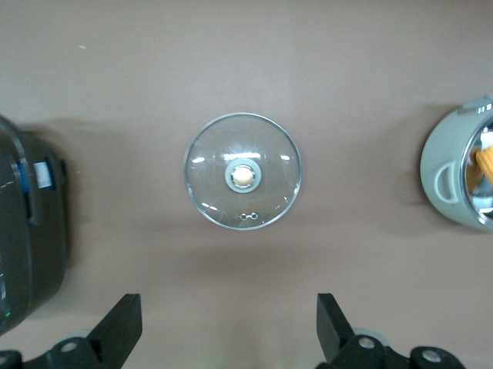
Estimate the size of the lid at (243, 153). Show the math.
Actual size ≈ 23.9 cm
Opposite edges: (243, 113), (243, 229)
Apparent size = 229 - 113 = 116 px
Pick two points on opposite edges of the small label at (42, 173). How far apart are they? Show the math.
Actual size ≈ 4.3 cm
Opposite edges: (40, 162), (45, 186)
Apparent size = √((45 - 40)² + (186 - 162)²) = 25 px
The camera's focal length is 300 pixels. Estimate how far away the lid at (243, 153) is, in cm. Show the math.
Distance from the camera = focal length × actual size / apparent size = 300 × 23.9 / 116 = 61.8 cm
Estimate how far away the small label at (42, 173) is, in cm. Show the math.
Distance from the camera = focal length × actual size / apparent size = 300 × 4.3 / 25 = 51.6 cm
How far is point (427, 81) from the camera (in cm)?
59.4
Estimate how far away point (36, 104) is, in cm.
58.5
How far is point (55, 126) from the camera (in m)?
0.592
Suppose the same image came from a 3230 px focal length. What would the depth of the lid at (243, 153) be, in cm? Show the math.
Distance from the camera = focal length × actual size / apparent size = 3230 × 23.9 / 116 = 665.5 cm
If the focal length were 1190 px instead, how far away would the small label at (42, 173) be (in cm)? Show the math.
Distance from the camera = focal length × actual size / apparent size = 1190 × 4.3 / 25 = 204.7 cm
